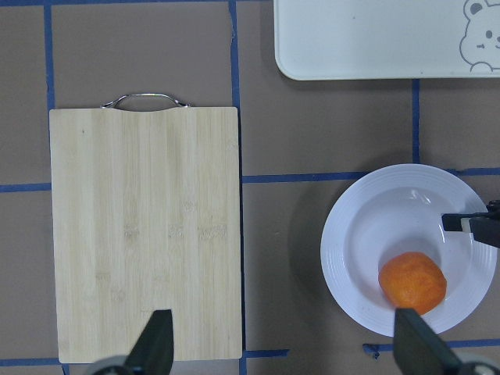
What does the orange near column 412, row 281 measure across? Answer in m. 0.073 m.
